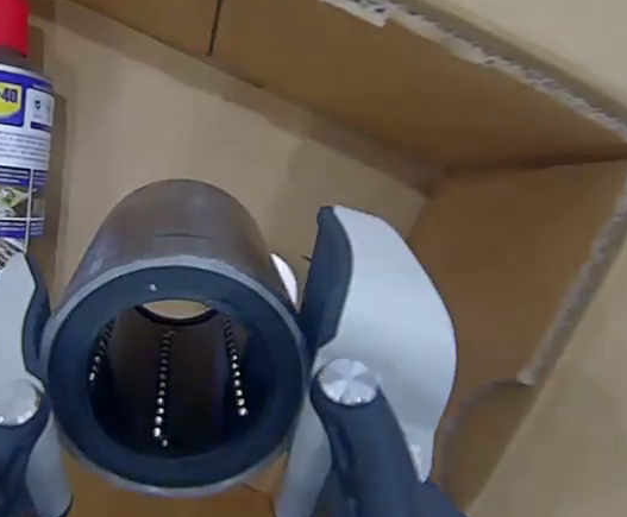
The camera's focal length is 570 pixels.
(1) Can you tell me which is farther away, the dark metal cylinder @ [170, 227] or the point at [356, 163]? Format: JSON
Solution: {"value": "point at [356, 163]"}
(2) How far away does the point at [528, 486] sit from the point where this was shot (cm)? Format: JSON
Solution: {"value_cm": 20.4}
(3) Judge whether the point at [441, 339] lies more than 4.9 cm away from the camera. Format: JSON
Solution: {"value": true}
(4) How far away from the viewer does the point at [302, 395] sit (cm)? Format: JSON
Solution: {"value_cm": 10.3}
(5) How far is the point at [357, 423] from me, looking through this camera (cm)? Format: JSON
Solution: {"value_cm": 8.4}
